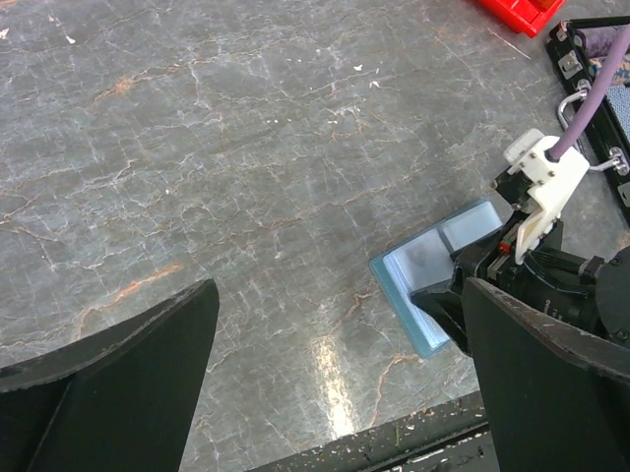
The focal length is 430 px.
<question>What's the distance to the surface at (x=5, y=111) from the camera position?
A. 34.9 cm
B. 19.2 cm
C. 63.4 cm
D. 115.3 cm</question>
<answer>A</answer>
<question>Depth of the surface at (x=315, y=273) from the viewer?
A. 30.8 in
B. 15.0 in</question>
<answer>B</answer>
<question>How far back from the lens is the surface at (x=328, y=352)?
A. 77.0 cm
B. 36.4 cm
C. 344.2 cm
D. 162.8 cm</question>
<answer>B</answer>
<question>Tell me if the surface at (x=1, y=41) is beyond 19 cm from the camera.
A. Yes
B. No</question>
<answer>A</answer>
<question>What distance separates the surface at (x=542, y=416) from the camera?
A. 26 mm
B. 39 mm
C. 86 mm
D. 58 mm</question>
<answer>C</answer>
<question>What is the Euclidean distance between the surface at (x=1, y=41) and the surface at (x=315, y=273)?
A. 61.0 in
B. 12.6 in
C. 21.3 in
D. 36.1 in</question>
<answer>B</answer>
